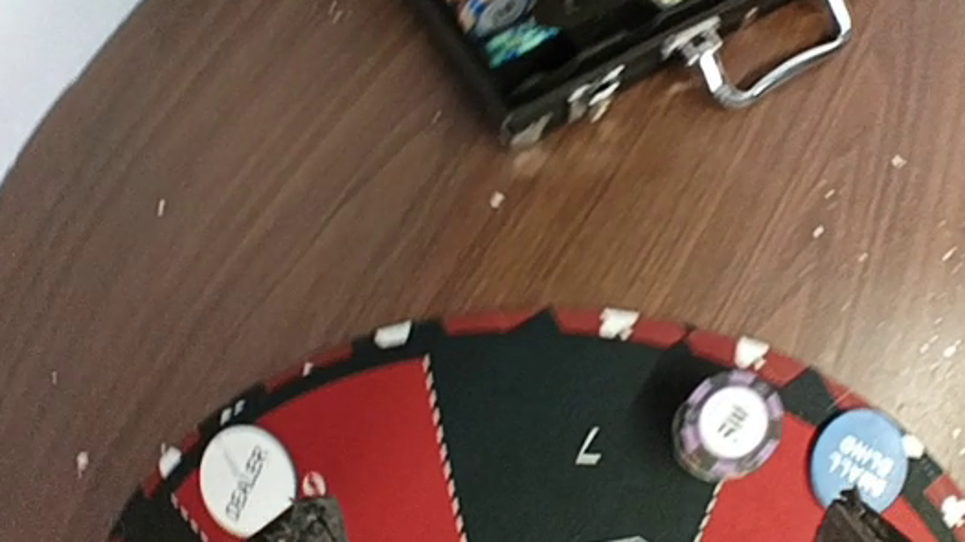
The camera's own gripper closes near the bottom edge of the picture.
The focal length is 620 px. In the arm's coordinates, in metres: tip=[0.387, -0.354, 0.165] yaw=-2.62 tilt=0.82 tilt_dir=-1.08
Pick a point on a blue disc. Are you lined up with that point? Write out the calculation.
Blue disc: pixel (857, 452)
Going straight down, the gripper lands at: (572, 494)
Offset right in the image ≈ 0.124 m
Offset up in the image ≈ 0.011 m
Image right, in the arm's axes = (cos(yaw), sin(yaw)) = (cos(-2.62), sin(-2.62)) = (-0.867, -0.498)
Image up, in the arm's axes = (-sin(yaw), cos(yaw)) = (0.498, -0.867)
Move = offset right × image right + offset up × image up = 0.124 × (-0.867, -0.498) + 0.011 × (0.498, -0.867) = (-0.102, -0.071) m
Goal = tip + move = (0.387, -0.354) + (-0.102, -0.071) = (0.285, -0.425) m
Length of the move = √((-0.102)² + (-0.071)²) = 0.124 m
Lined up (within 0.02 m)? 0.124 ≥ 0.02, so no
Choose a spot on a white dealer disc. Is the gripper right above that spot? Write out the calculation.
White dealer disc: pixel (249, 471)
Going straight down, the gripper lands at: (572, 494)
Offset right in the image ≈ -0.140 m
Offset up in the image ≈ 0.000 m
Image right, in the arm's axes = (cos(yaw), sin(yaw)) = (cos(-2.62), sin(-2.62)) = (-0.867, -0.498)
Image up, in the arm's axes = (-sin(yaw), cos(yaw)) = (0.498, -0.867)
Move = offset right × image right + offset up × image up = -0.140 × (-0.867, -0.498) + 0.000 × (0.498, -0.867) = (0.121, 0.070) m
Goal = tip + move = (0.387, -0.354) + (0.121, 0.070) = (0.508, -0.284) m
Length of the move = √(0.121² + 0.070²) = 0.140 m
Lined up (within 0.02 m)? 0.140 ≥ 0.02, so no
